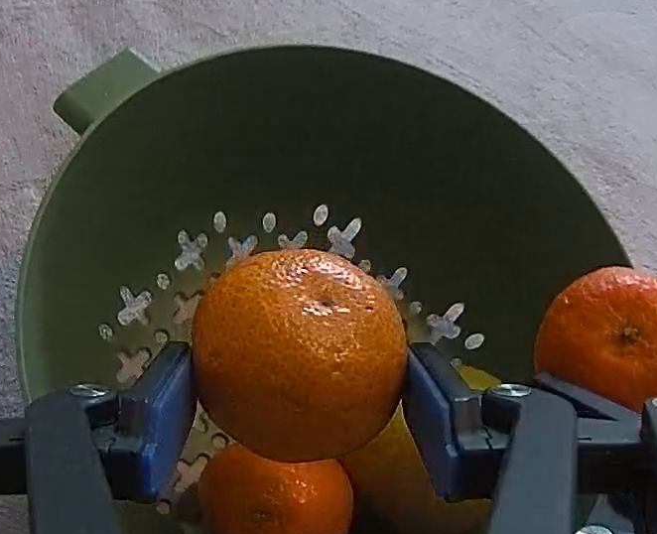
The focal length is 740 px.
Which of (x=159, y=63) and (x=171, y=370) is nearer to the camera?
(x=171, y=370)

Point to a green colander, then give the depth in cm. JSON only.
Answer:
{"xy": [304, 118], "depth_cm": 25.1}

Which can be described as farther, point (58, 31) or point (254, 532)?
point (58, 31)

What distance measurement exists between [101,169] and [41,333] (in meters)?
0.053

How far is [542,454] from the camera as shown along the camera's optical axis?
0.088 m

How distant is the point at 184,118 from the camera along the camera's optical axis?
22.5 cm

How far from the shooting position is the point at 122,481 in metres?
0.100

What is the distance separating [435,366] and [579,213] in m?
0.135

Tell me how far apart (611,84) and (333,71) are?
246 mm

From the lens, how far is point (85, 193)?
199 mm

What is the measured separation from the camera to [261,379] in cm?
13.1

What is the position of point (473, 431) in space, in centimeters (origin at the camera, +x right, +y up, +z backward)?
(2.2, -2.5, -10.8)

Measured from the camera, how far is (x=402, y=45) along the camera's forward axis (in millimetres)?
371

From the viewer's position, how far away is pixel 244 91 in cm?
23.3

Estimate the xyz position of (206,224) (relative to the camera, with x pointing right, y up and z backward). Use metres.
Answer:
(-0.044, 0.015, -0.269)

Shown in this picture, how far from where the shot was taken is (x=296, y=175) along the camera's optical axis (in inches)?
10.63

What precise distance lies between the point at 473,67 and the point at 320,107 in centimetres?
16.1

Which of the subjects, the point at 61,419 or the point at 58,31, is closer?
the point at 61,419

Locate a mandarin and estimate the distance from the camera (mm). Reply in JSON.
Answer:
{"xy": [301, 351], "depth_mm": 130}

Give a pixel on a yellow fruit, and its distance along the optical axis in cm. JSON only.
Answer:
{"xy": [408, 490], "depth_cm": 21.3}
